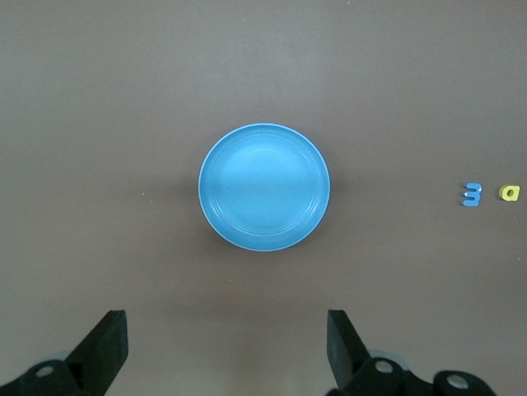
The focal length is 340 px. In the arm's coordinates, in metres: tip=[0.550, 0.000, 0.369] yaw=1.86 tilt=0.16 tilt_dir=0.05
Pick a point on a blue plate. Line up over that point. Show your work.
Blue plate: pixel (263, 179)
Spot straight below the gripper: (252, 171)
Offset right in the image: about 0.016 m
Offset up in the image: about -0.012 m
Image right, in the arm's axes = (cos(yaw), sin(yaw)) = (cos(1.86), sin(1.86)) = (-0.285, 0.958)
Image up, in the arm's axes = (-sin(yaw), cos(yaw)) = (-0.958, -0.285)
Move = offset right * image right + offset up * image up = 0.016 * (-0.285, 0.958) + (-0.012) * (-0.958, -0.285) = (0.007, 0.019) m
Target = tip + move = (0.550, 0.000) + (0.007, 0.019) = (0.557, 0.019) m
Distance to move = sqrt(0.007^2 + 0.019^2) = 0.02025 m
Lined up already (within 0.02 m)? 0.02025 >= 0.02, so no
